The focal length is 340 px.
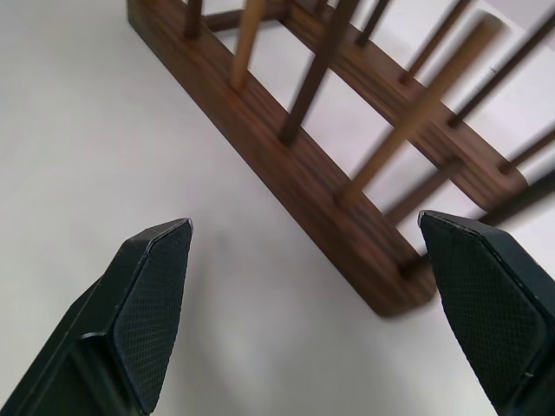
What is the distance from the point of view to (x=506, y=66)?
17.2cm

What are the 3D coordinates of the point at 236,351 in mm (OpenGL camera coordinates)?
(-13, -54, -129)

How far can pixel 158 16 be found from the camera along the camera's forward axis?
0.607 ft

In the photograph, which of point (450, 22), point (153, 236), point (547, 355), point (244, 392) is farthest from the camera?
point (450, 22)

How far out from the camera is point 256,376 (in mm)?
126

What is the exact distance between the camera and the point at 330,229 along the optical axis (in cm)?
14.8

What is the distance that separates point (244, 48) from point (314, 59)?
1.62 inches

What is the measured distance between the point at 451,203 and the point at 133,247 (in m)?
0.187

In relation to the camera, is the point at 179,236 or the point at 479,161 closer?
the point at 179,236

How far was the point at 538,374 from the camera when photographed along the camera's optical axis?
6.0 centimetres

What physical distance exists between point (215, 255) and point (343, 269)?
57 millimetres

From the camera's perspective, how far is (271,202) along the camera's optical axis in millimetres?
171

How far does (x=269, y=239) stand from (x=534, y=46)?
156 millimetres

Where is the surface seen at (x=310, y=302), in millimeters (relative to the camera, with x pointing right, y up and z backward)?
(17, -41, -148)

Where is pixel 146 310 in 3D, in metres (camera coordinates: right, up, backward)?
(-0.025, -0.021, -0.069)

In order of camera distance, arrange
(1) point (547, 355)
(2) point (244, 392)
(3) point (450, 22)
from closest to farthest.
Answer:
(1) point (547, 355)
(2) point (244, 392)
(3) point (450, 22)

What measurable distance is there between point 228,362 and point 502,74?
0.192 meters

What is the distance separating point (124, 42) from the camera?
0.203 m

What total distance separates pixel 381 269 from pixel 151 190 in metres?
0.105

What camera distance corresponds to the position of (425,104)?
0.107 meters

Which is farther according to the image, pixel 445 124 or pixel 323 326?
pixel 445 124

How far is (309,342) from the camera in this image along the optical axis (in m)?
0.138
